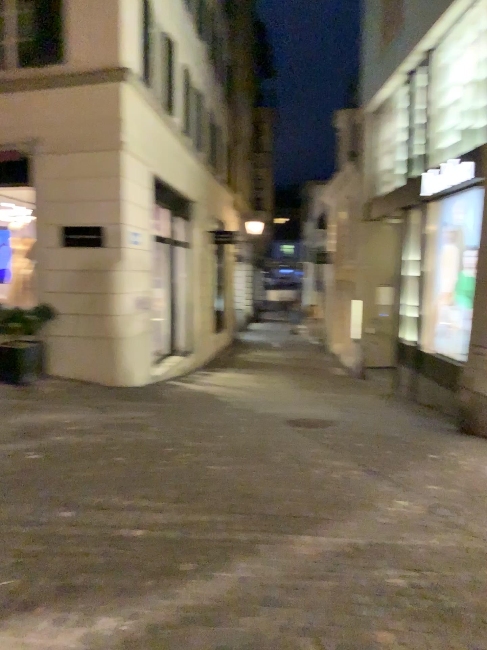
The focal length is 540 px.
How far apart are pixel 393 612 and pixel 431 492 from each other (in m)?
1.92

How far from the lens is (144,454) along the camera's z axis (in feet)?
16.3

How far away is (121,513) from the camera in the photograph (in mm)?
3523

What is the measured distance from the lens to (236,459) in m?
4.95

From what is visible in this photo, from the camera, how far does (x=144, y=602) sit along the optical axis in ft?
7.97

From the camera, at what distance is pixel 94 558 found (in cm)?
285

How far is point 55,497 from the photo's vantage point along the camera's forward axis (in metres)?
3.76

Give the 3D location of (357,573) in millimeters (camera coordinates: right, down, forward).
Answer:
(590, 1311, 2771)

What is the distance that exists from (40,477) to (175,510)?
1.26m

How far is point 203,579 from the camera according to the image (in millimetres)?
2654

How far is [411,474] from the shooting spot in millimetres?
4609

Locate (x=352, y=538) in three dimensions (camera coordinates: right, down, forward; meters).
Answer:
(0.66, 1.31, 3.23)

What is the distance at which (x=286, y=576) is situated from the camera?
2.71m

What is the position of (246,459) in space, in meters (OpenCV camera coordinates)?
(0.03, 1.30, 4.96)
